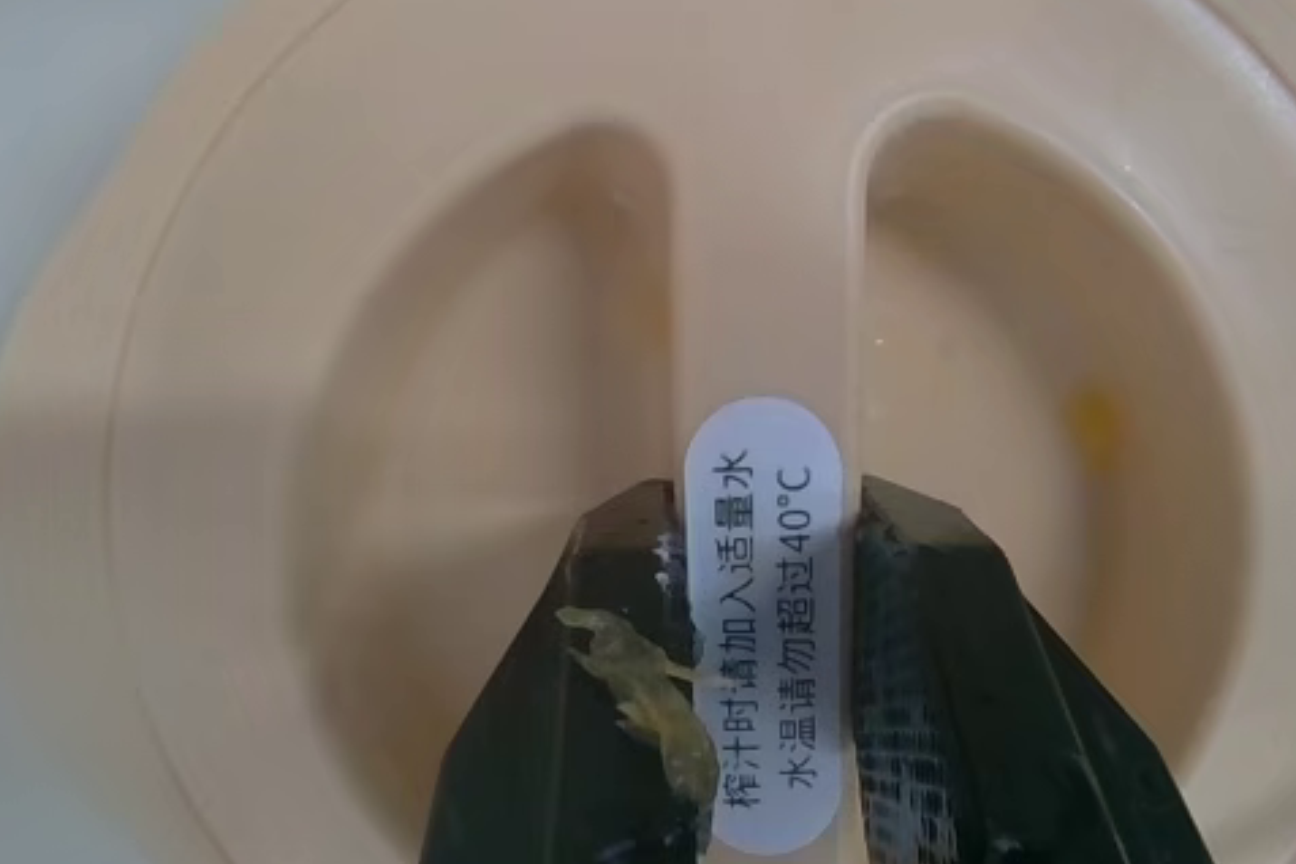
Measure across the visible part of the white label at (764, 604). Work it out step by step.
Actual size ≈ 4.0 cm
Edge pixels: (764, 398), (764, 854)
Size in the image = 854 − 398 = 456 px
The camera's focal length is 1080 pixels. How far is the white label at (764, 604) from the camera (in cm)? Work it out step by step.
Distance from the camera = focal length × actual size ÷ size in the image = 1080 × 4.0 ÷ 456 = 9.5 cm
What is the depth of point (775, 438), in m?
0.087
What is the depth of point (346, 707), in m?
0.100
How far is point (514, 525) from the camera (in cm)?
10.8
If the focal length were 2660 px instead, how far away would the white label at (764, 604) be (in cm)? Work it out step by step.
Distance from the camera = focal length × actual size ÷ size in the image = 2660 × 4.0 ÷ 456 = 23.3 cm
